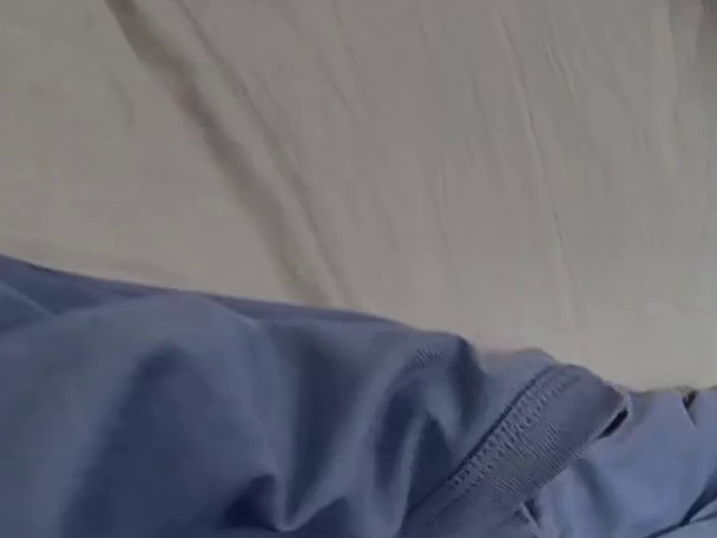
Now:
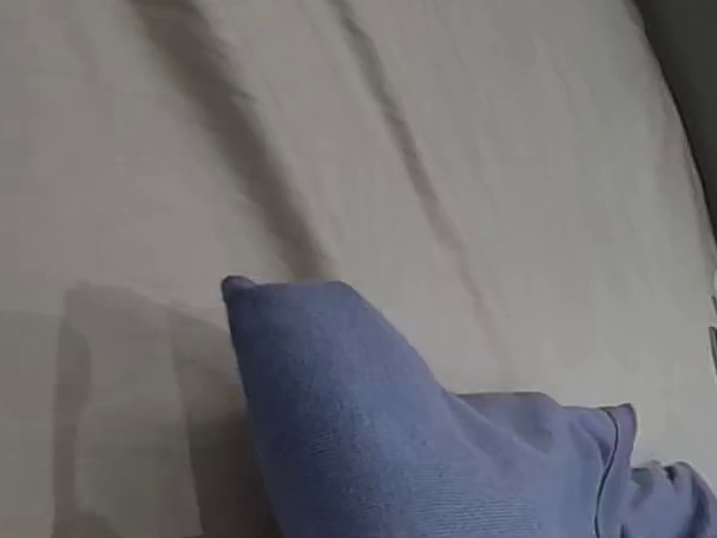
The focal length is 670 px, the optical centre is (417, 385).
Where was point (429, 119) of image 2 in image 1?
out of view
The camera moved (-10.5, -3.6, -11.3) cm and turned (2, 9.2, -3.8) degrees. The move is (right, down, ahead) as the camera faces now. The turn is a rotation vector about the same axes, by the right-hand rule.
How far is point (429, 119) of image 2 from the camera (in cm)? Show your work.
Same point in image 1: out of view, so can't triangulate
Estimated depth ≈ 27.9 cm
